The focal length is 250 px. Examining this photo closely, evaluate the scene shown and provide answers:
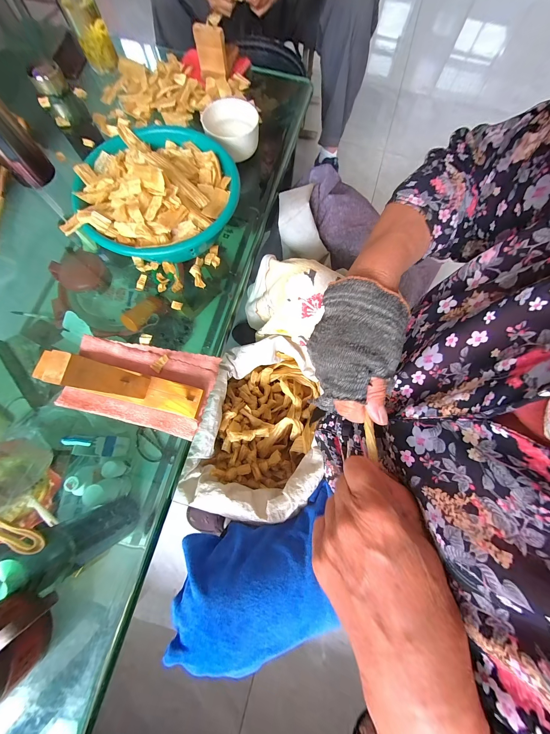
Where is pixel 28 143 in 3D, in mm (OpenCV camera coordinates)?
(-466, -422, 476)

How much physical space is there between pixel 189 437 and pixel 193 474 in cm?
11.9

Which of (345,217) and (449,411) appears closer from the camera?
(449,411)

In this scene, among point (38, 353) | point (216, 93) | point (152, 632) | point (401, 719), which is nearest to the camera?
point (401, 719)

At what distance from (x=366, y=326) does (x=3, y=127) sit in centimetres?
72.1

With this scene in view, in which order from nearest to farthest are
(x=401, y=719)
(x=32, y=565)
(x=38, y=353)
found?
1. (x=401, y=719)
2. (x=32, y=565)
3. (x=38, y=353)

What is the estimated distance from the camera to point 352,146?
119.5 cm

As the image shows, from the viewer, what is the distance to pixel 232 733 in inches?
25.41

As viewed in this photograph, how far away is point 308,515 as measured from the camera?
0.386m

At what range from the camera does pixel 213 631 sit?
28.9cm

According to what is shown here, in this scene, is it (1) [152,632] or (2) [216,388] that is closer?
(2) [216,388]

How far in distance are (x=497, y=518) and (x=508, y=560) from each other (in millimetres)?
19

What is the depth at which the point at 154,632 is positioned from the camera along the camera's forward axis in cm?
75.5

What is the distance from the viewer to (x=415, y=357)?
0.216 metres

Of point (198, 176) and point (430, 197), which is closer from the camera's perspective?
point (430, 197)

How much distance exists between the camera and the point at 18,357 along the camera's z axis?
654 millimetres

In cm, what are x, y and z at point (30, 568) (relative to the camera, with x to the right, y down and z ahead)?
(-35.9, 29.6, 37.1)

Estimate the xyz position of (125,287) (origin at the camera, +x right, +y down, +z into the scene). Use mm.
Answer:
(-462, -244, 778)

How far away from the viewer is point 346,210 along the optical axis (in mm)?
601

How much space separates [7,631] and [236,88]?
3.346 ft

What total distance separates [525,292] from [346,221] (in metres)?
0.539

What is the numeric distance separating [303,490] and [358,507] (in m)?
0.253

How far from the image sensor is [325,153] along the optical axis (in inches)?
40.49
